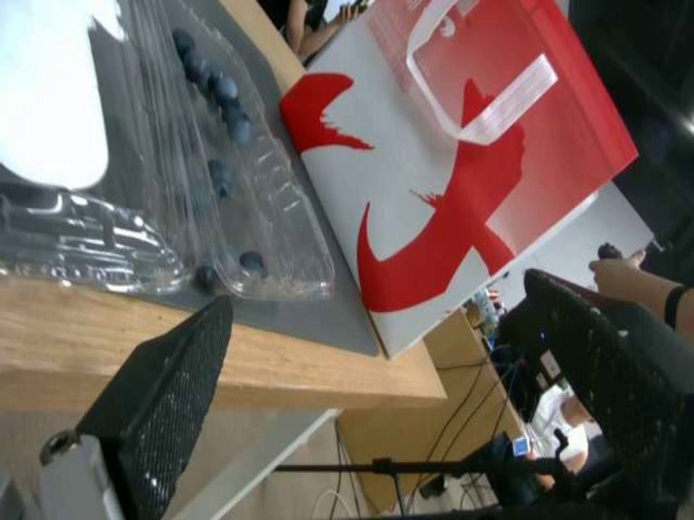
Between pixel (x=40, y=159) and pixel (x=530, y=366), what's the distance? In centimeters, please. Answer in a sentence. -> Pixel (x=530, y=366) lies at a distance from pixel (x=40, y=159) of about 184 cm.
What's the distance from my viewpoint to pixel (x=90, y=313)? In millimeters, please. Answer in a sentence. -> Looking through the camera, pixel (x=90, y=313) is about 127 mm away.
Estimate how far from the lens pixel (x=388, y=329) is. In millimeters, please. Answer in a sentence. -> Pixel (x=388, y=329) appears at a camera distance of 402 mm.
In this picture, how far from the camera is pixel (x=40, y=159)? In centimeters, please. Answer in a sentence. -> From where the picture was taken, pixel (x=40, y=159) is about 12 cm away.
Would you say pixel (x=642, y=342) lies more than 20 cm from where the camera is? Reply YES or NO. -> NO
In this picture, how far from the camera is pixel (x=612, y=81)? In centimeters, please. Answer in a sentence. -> Looking through the camera, pixel (x=612, y=81) is about 433 cm away.
